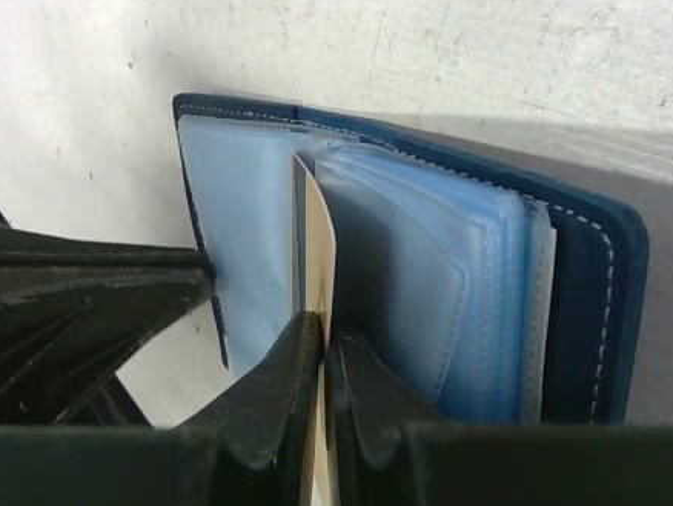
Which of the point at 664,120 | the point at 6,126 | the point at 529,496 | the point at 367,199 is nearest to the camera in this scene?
the point at 529,496

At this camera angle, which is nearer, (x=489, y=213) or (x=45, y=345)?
(x=489, y=213)

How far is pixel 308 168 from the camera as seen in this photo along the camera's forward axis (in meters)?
0.145

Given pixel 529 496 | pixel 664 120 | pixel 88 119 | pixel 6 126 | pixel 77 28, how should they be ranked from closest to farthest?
1. pixel 529 496
2. pixel 664 120
3. pixel 77 28
4. pixel 88 119
5. pixel 6 126

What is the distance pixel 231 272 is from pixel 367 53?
9.1 centimetres

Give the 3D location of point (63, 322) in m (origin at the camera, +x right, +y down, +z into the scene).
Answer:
(-0.084, 0.021, 0.185)

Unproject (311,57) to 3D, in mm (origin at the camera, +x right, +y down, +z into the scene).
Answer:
(-6, -47, 146)

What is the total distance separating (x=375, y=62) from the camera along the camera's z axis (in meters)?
0.129

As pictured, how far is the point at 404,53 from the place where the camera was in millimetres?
122

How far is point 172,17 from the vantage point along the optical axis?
0.637ft

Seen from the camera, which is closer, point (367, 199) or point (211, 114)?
point (367, 199)

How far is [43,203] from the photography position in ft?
1.363

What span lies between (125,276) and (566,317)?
13.6cm

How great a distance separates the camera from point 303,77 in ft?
0.492

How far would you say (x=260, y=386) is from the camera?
3.78 inches

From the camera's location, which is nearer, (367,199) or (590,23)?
(590,23)

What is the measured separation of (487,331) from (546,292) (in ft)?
0.039

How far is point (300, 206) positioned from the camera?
0.506 feet

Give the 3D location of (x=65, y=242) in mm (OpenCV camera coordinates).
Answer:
(-85, -3, 189)

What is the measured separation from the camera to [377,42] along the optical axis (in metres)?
0.127

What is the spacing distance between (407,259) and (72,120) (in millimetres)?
255

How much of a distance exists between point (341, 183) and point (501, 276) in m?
0.047

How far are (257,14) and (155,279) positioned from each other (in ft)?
0.281
